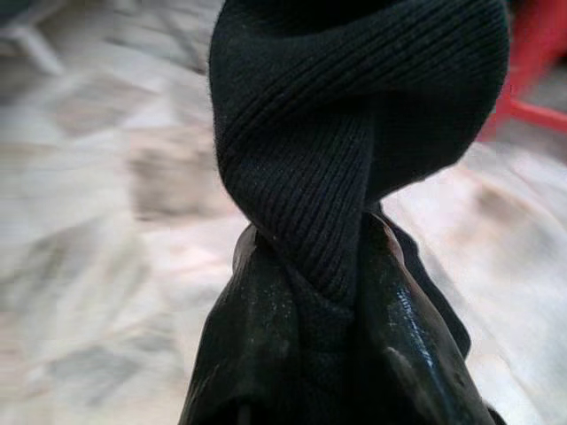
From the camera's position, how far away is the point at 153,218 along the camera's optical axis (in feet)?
2.832

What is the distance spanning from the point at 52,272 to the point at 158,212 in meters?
0.269

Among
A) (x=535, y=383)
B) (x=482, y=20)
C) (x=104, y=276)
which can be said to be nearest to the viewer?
(x=482, y=20)

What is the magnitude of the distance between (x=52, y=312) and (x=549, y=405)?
102.4 cm

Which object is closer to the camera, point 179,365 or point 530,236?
point 179,365

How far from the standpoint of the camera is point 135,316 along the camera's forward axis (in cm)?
76.8

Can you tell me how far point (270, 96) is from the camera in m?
0.056

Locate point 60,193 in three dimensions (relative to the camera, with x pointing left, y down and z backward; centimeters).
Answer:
(58.0, -4.7, -90.4)

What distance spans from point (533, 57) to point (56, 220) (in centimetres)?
118.1

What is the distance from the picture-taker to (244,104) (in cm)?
5.8

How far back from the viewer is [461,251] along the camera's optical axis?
833mm

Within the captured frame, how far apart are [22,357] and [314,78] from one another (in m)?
0.960

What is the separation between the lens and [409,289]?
5.8 centimetres

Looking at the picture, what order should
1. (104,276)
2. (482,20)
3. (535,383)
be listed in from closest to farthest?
(482,20), (535,383), (104,276)

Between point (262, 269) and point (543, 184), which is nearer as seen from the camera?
point (262, 269)

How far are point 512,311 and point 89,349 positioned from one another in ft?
2.990

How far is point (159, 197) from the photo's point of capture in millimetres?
890

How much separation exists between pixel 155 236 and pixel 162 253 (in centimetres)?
4.8

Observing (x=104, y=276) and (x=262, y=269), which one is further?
(x=104, y=276)

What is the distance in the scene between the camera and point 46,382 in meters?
0.734

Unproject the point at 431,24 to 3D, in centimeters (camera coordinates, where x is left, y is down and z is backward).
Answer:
(-2.2, -2.9, -5.5)

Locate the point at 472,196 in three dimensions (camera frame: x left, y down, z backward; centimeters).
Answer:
(-46.8, -3.9, -89.8)

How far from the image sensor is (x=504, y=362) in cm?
71.3
